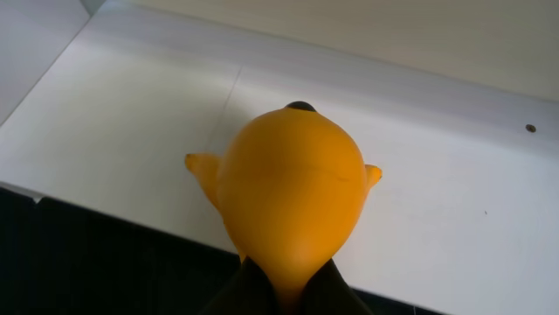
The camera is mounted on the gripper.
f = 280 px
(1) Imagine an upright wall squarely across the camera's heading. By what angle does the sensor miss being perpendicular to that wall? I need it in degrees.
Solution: approx. 27°
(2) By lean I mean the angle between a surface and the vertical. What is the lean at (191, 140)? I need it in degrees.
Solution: approx. 90°
